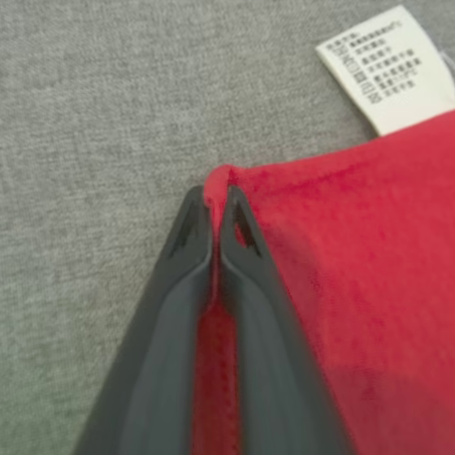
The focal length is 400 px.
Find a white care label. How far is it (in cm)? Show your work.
Location: (389, 71)
Endpoints: (365, 21), (416, 123)
Apparent size = sqrt((416 - 365)^2 + (123 - 21)^2) = 114 px
Actual size: about 2.9 cm
Depth = focal length * actual size / apparent size = 400 * 2.9 / 114 = 10.2 cm
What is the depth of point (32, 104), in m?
0.096
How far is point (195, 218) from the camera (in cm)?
8.7
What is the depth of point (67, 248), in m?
0.087
